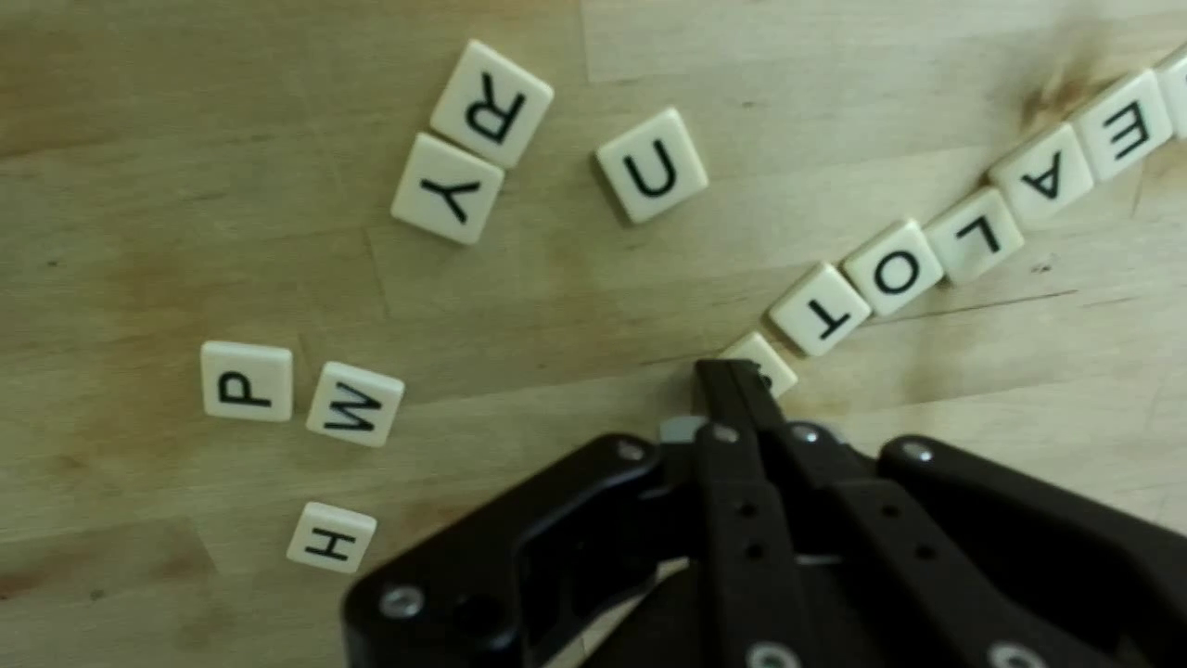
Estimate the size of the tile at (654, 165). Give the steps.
Actual size: about 1.9 cm
Opposite edges: (613, 188), (692, 145)
Apparent size = sqrt((692 - 613)^2 + (188 - 145)^2) = 90 px
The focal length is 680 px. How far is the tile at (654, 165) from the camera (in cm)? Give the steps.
Depth = focal length * actual size / apparent size = 680 * 1.9 / 90 = 14.4 cm
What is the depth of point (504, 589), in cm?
8.9
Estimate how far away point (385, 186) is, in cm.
14.3
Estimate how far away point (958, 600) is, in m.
0.077
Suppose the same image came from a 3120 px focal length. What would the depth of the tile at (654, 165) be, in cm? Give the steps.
Depth = focal length * actual size / apparent size = 3120 * 1.9 / 90 = 65.9 cm
